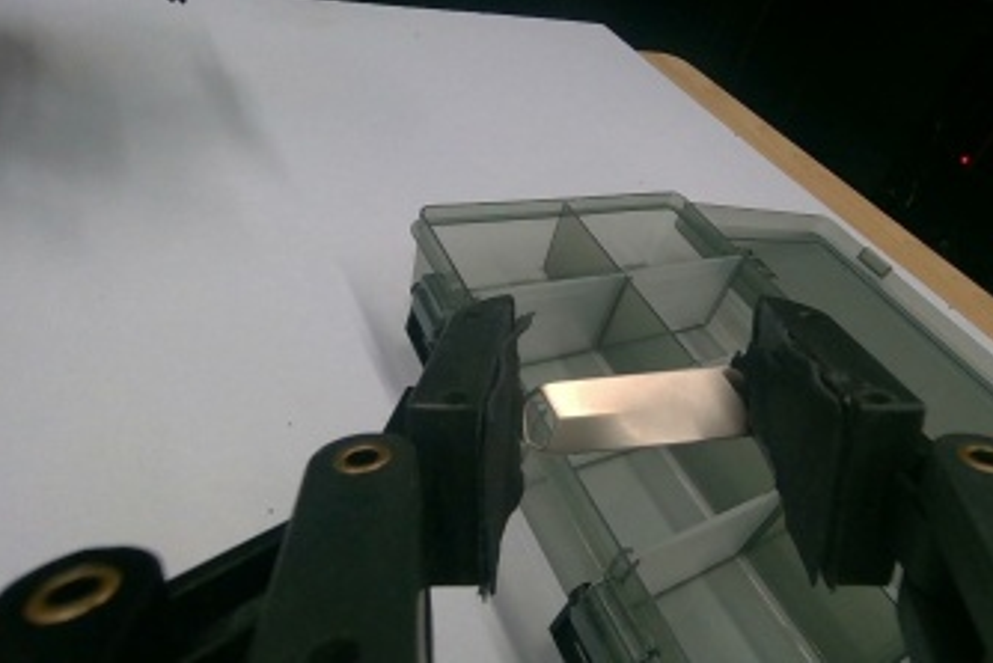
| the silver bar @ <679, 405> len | 1.2 inches |
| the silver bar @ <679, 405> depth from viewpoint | 3.6 inches |
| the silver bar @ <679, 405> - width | 0.4 inches |
